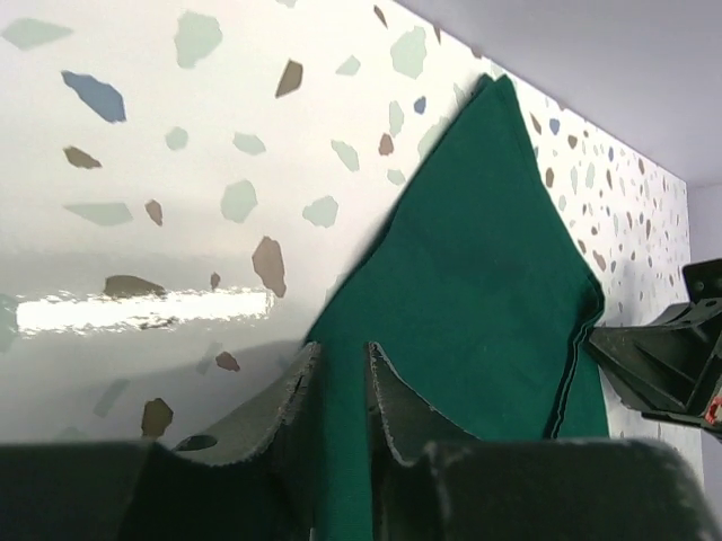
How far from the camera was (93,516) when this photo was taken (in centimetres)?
3.0

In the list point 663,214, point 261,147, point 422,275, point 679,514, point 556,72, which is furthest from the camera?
point 663,214

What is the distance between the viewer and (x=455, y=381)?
21.3 centimetres

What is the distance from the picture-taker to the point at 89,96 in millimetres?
114

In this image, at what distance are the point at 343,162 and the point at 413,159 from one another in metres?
0.043

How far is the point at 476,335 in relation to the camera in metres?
0.227

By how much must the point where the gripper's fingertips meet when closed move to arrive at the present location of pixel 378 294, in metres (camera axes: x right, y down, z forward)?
(0.012, -0.016, 0.030)

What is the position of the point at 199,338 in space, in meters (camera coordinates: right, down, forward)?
(-0.051, 0.019, 0.131)

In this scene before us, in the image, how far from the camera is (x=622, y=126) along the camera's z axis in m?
0.385

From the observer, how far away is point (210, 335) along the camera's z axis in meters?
0.133

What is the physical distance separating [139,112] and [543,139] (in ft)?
0.859

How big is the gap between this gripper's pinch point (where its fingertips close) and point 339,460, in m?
0.046

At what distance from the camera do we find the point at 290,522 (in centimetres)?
7.0

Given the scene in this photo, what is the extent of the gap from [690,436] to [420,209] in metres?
0.591

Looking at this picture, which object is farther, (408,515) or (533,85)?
(533,85)

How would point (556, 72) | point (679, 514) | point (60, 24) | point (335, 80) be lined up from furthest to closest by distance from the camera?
point (556, 72)
point (335, 80)
point (60, 24)
point (679, 514)

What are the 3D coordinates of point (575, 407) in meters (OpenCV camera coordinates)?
(0.146, 0.094, 0.307)

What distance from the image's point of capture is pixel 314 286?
161mm

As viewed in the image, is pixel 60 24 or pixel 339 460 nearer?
pixel 60 24

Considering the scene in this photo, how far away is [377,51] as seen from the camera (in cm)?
19.0

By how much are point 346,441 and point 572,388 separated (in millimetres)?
207

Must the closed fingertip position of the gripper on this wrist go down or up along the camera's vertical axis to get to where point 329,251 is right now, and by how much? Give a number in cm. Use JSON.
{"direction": "up", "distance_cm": 3.3}

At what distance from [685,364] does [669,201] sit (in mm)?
316

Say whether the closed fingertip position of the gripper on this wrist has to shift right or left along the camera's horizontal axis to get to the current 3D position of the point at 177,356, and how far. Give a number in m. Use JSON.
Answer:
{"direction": "left", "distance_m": 0.047}

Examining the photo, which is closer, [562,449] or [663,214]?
[562,449]

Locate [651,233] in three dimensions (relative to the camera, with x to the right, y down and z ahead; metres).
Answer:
(0.313, -0.045, 0.482)

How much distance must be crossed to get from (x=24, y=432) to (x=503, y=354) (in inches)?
8.33
